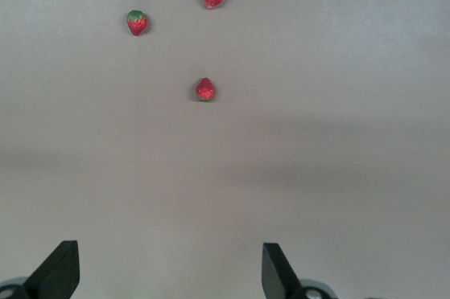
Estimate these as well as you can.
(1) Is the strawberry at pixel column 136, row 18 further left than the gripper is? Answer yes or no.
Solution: Yes
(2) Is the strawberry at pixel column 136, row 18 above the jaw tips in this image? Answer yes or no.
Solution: Yes
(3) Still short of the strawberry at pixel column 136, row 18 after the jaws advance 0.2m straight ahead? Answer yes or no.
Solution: Yes
